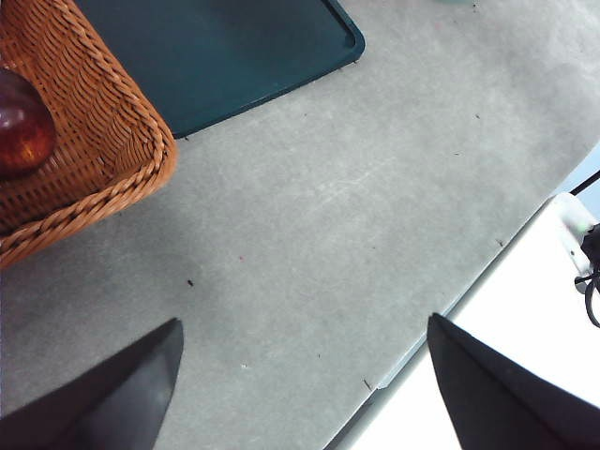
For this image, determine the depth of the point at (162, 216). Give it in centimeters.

32.4 centimeters

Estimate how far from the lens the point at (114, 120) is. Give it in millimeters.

291 millimeters

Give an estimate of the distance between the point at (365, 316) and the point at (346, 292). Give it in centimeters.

2.6 centimeters

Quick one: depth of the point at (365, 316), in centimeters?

35.9 centimeters

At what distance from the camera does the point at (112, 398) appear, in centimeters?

8.5 centimeters

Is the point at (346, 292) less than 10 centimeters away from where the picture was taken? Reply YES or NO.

NO

